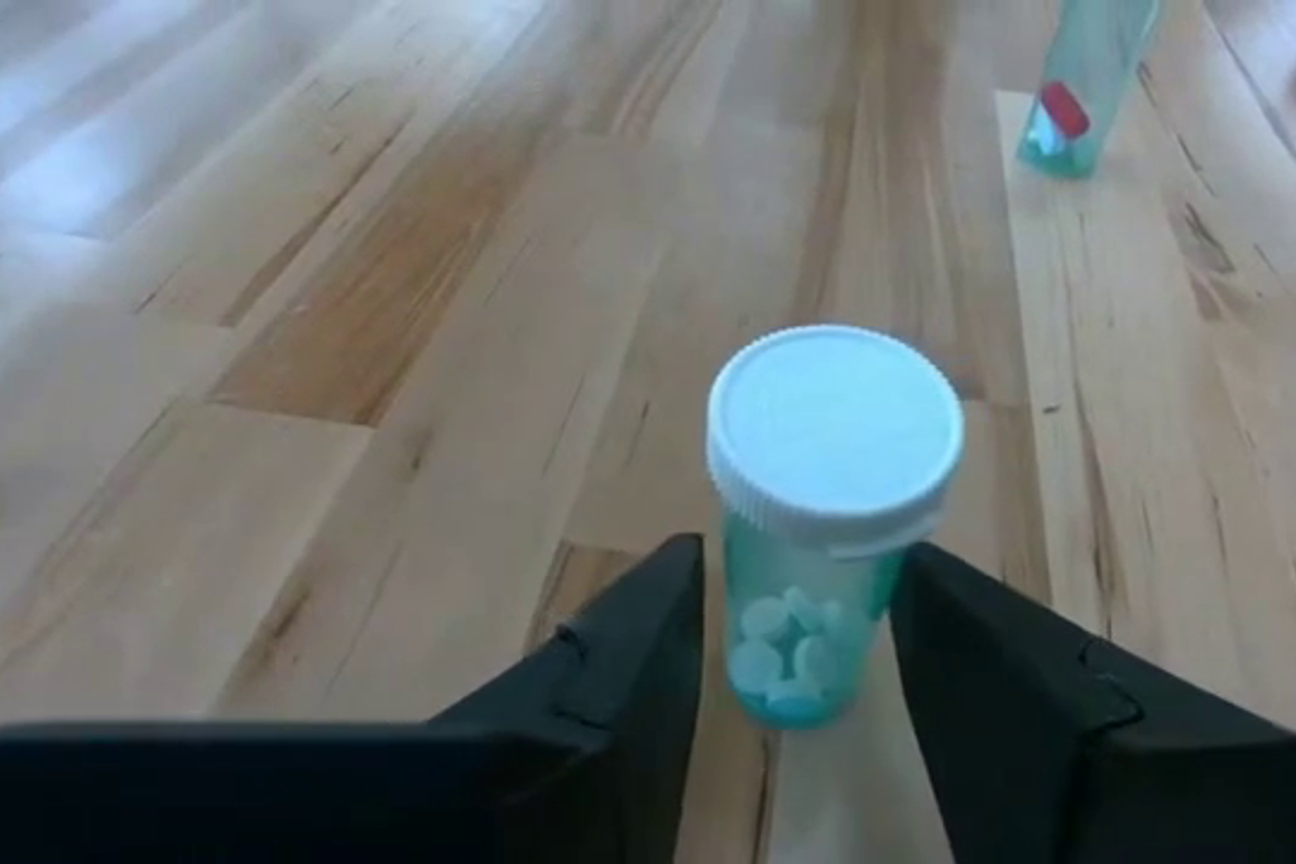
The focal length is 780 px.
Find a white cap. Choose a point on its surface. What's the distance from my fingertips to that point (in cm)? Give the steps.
Where the fingertips would meet: at (811, 574), depth ≈ 11.0 cm
White cap: at (834, 406), depth ≈ 8.2 cm
Ahead = object depth − fingertip depth = 8.2 − 11.0 = -2.8 cm
Right of the fingertips ≈ 0.0 cm
Down from the fingertips ≈ -2.2 cm
Straight-line distance = √(ahead² + right² + down²) = √((-2.8)² + 0.0² + (-2.2)²) = 3.6 cm
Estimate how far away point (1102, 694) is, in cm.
6.3
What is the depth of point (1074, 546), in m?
0.143
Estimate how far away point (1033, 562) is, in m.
0.141
